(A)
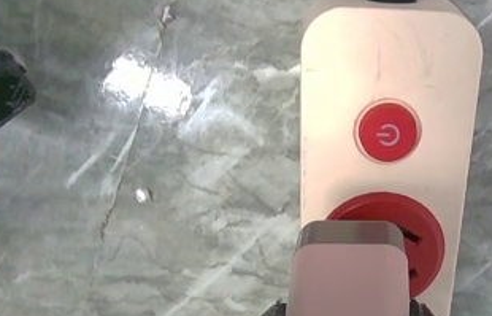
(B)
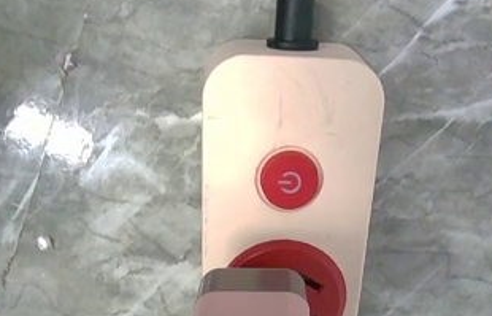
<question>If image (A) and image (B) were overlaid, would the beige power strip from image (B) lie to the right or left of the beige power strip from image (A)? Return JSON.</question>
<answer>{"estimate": "left"}</answer>
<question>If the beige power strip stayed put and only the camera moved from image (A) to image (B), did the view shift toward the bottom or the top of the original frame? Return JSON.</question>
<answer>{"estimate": "the top"}</answer>
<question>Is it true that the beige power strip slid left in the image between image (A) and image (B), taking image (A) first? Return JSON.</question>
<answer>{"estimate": "yes"}</answer>
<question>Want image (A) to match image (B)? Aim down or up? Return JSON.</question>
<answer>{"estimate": "up"}</answer>
